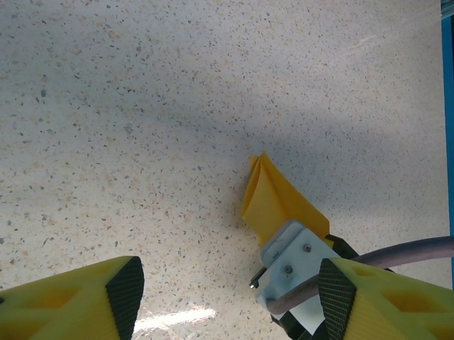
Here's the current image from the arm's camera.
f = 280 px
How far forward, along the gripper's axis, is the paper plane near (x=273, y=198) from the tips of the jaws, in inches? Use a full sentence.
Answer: Looking down the gripper's axis, the fingertips are behind the paper plane near (x=273, y=198) by 6.6 inches.
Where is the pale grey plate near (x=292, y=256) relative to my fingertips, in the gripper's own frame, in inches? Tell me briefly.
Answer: Go 1.7 inches right, 2.7 inches down and 3.0 inches forward.
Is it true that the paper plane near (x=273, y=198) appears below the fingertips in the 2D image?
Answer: No.
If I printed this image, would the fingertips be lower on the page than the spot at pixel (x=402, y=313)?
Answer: No.
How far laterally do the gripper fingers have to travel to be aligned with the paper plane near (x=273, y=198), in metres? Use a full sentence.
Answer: The side offset from the fingertips to the paper plane near (x=273, y=198) works out to 0.042 metres right.
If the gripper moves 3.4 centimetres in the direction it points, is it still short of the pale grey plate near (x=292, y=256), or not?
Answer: yes
